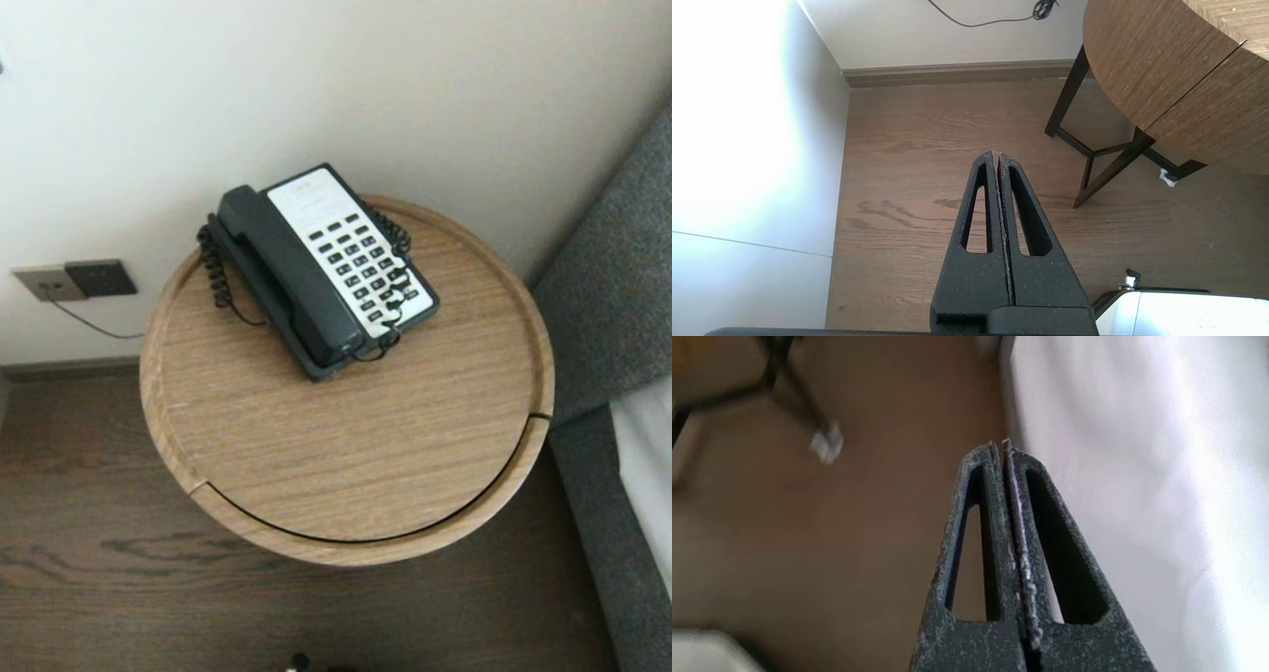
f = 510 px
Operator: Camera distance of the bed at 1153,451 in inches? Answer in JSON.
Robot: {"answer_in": 7.8}
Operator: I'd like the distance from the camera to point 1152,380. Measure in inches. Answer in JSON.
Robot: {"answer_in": 7.8}
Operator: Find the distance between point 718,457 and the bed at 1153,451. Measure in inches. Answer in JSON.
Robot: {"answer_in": 29.0}
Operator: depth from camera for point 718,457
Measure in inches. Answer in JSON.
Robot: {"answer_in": 30.3}
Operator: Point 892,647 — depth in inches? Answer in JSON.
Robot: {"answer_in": 28.6}
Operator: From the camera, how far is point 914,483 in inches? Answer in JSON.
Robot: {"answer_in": 30.4}
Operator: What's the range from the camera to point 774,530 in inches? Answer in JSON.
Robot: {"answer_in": 29.6}
